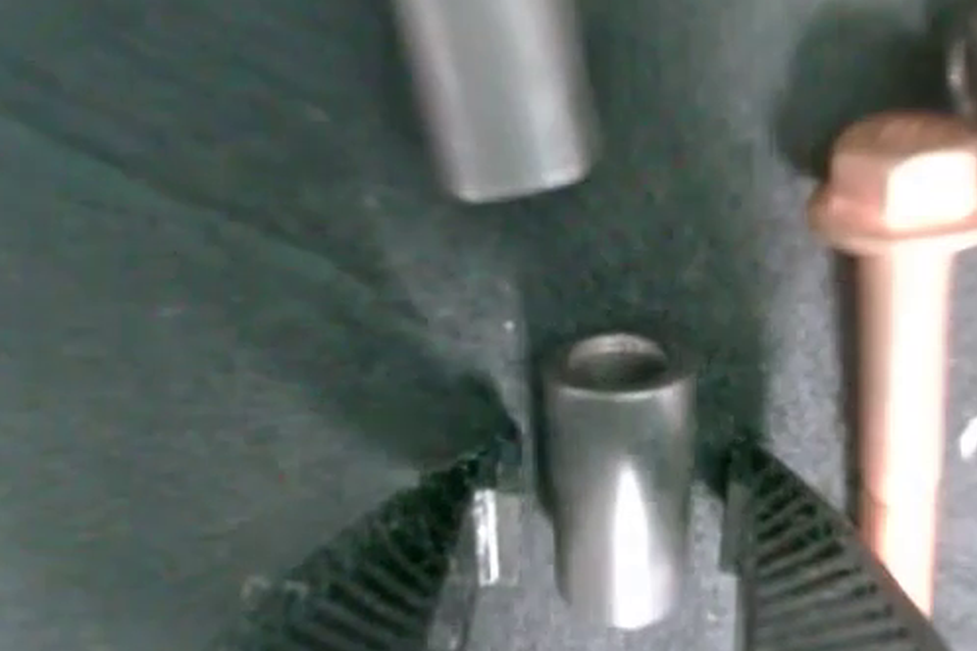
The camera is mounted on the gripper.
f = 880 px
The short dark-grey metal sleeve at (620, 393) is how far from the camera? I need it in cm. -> In camera coordinates, the short dark-grey metal sleeve at (620, 393) has a depth of 9.7 centimeters.
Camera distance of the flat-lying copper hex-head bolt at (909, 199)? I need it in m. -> The camera is separated from the flat-lying copper hex-head bolt at (909, 199) by 0.087 meters.
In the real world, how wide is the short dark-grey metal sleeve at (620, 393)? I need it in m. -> The width of the short dark-grey metal sleeve at (620, 393) is 0.018 meters.
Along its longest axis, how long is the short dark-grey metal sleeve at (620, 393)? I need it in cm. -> Taking its longest dimension, the short dark-grey metal sleeve at (620, 393) measures about 3.6 centimeters.
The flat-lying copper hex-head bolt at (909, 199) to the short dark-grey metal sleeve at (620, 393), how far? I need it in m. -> Measured point to point, the flat-lying copper hex-head bolt at (909, 199) and the short dark-grey metal sleeve at (620, 393) are 0.035 meters apart.
